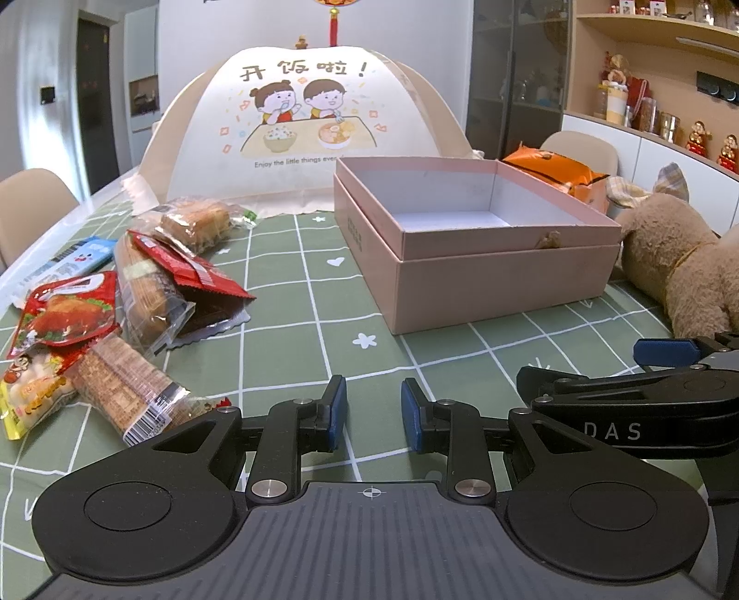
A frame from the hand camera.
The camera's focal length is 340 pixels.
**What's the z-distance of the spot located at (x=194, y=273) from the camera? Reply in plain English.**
The photo places the spot located at (x=194, y=273) at a depth of 21.0 cm.

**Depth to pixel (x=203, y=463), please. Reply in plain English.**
In camera coordinates, pixel (x=203, y=463) has a depth of 6.3 cm.

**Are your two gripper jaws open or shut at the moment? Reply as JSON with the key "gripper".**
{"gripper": "open"}

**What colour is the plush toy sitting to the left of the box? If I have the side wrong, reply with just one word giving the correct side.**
Right

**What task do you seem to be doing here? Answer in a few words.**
Packing snacks into a box

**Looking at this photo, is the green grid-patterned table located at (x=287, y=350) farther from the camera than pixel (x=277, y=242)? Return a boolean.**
false

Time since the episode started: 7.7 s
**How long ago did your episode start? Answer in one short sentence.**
The episode started 7.7 seconds ago.

